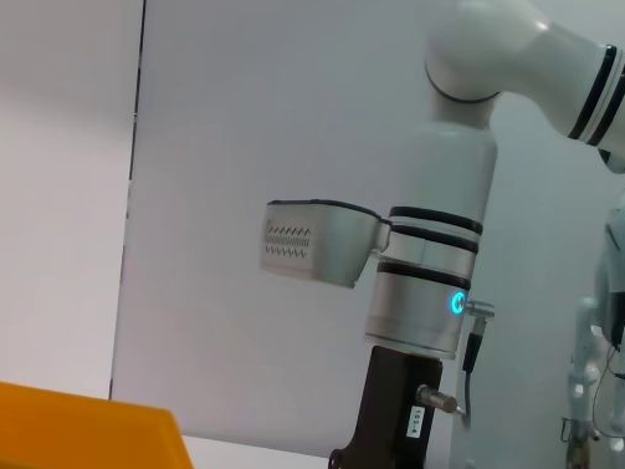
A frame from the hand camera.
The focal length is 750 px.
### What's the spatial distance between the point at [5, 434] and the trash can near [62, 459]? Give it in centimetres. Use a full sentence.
Between the point at [5, 434] and the trash can near [62, 459], the distance is 4.8 cm.

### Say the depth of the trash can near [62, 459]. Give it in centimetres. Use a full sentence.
From the lens, the trash can near [62, 459] is about 53.4 cm away.

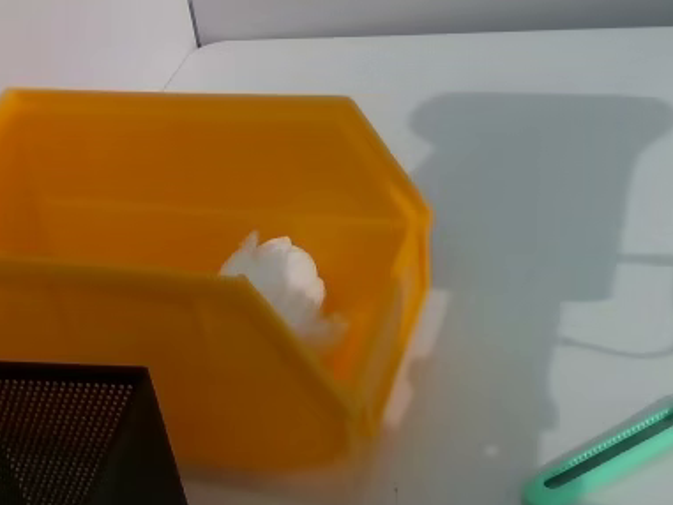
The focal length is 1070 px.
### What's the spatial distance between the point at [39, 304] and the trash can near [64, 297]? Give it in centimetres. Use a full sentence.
Between the point at [39, 304] and the trash can near [64, 297], the distance is 1.4 cm.

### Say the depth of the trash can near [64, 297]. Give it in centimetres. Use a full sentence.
From the lens, the trash can near [64, 297] is about 41.4 cm away.

